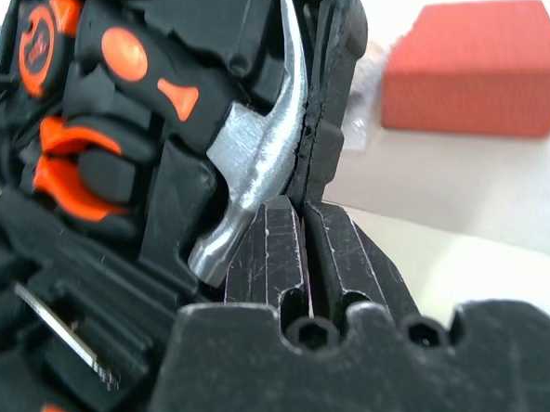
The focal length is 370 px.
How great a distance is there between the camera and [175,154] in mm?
115

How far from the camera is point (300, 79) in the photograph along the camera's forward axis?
9.8cm

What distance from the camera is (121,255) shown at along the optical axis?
0.414ft

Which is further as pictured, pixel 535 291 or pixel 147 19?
pixel 535 291

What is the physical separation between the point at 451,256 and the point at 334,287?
15.8cm

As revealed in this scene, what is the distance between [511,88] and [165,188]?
0.242 meters

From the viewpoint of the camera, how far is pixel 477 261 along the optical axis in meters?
0.189

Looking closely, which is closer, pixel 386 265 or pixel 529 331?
pixel 529 331

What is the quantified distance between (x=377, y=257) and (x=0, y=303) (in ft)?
0.421

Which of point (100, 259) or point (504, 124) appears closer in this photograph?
point (100, 259)

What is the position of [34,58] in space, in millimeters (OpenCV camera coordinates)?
(-136, -84, 206)

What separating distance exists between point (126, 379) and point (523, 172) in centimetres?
25.0

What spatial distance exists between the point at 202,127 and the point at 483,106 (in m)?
0.228

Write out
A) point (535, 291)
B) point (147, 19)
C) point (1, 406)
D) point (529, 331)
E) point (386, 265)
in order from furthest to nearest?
point (535, 291) → point (147, 19) → point (1, 406) → point (386, 265) → point (529, 331)

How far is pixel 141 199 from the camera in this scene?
12.9 cm

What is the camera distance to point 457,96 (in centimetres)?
26.1

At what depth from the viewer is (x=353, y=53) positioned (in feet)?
0.334

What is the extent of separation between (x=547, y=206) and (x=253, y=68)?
7.71 inches

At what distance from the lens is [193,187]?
0.111m

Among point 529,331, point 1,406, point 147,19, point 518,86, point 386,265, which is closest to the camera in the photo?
point 529,331

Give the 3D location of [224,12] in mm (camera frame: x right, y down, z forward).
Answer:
(-15, -57, 106)

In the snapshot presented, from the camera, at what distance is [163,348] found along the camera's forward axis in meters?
0.108

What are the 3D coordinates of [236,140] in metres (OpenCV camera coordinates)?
(-0.011, -0.019, 0.105)
